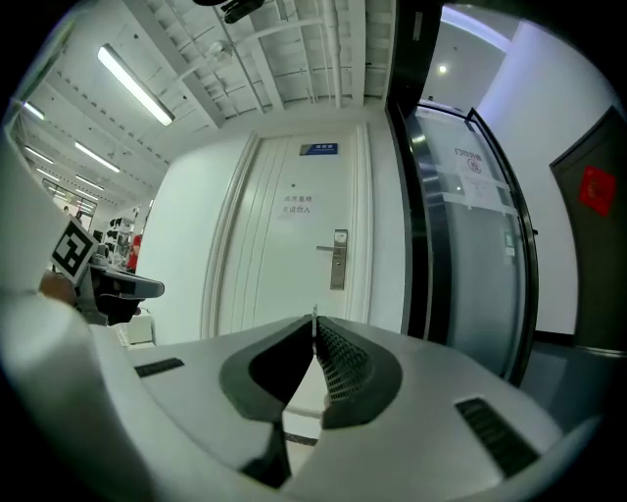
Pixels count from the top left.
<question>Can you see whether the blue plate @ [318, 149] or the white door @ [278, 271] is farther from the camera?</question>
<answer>The blue plate.</answer>
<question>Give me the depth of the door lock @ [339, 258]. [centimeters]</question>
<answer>Around 81.2 centimeters.</answer>
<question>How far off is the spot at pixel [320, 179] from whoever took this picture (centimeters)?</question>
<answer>Around 97.2 centimeters.</answer>
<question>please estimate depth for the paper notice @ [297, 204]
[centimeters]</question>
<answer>Around 95.1 centimeters.</answer>
